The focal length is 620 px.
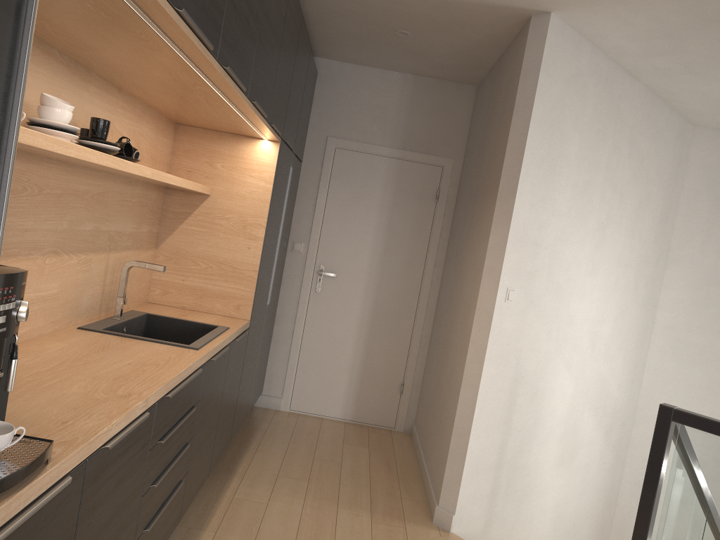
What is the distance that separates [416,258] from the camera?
4.77 m

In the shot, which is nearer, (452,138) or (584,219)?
(584,219)

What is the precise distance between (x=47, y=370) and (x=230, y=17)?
1.26m

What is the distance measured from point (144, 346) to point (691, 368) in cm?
415

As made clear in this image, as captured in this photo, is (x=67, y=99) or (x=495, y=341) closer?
(x=67, y=99)

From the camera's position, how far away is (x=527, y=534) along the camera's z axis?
3.86 meters

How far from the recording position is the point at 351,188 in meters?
4.74

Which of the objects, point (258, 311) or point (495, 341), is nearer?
point (495, 341)

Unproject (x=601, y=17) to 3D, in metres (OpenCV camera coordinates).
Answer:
(1.19, -1.24, 3.06)

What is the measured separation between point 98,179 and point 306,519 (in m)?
1.89

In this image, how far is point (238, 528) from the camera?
9.50ft

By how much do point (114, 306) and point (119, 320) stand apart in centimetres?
23

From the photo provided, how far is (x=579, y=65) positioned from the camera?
133 inches

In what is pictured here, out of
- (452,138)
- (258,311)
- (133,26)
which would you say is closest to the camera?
(133,26)

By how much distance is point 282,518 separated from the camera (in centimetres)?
307

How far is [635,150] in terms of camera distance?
13.3 ft

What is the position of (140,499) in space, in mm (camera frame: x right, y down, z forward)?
(-695, 727, 1973)

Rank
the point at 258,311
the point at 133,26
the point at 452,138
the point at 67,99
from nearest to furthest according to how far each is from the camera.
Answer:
1. the point at 133,26
2. the point at 67,99
3. the point at 258,311
4. the point at 452,138

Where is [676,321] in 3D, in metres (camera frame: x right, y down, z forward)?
(2.43, 0.40, 4.79)

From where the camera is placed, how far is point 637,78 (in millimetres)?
3866

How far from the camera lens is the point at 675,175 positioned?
4.59 m

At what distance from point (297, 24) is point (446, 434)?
2.38 metres

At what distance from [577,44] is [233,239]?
215 centimetres
